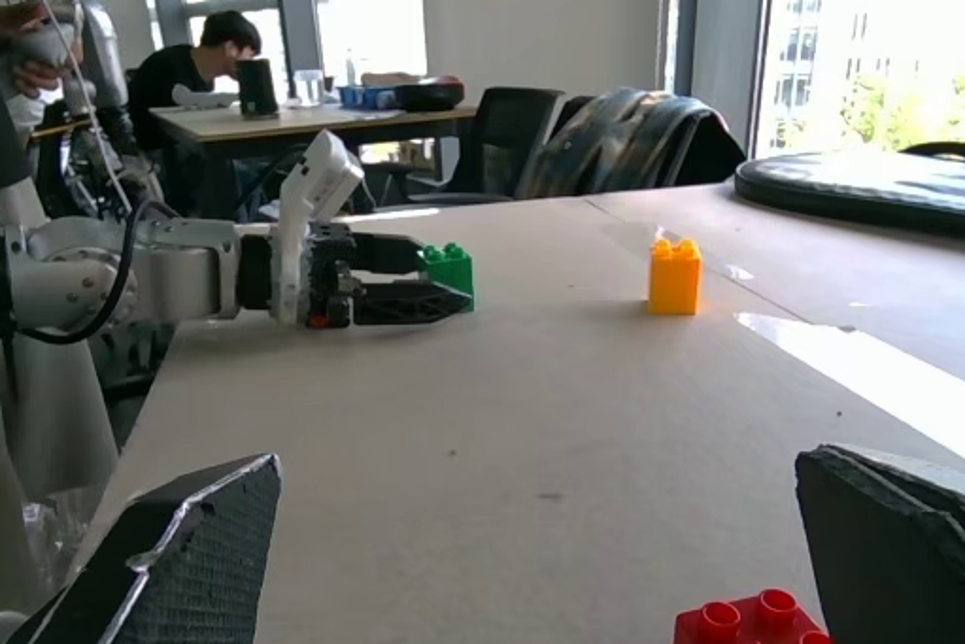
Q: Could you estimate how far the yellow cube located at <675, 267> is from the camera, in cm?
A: 46.2 cm
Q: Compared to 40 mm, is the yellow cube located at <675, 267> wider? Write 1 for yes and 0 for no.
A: 0
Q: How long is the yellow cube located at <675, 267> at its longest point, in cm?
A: 4.5 cm
